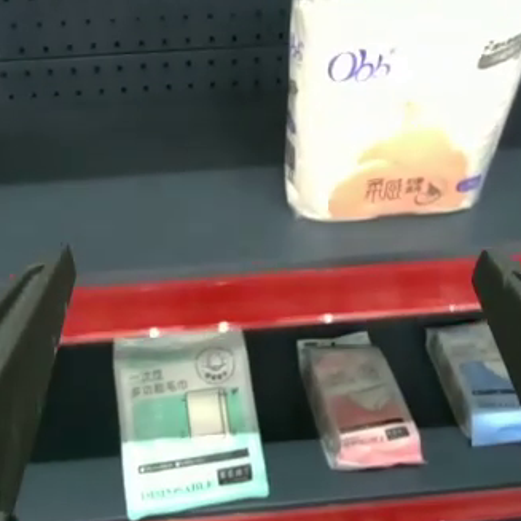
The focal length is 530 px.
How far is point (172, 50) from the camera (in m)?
0.566
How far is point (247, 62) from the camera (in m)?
0.576
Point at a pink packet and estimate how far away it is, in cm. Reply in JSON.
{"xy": [368, 430], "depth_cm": 68.8}
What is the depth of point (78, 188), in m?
0.471
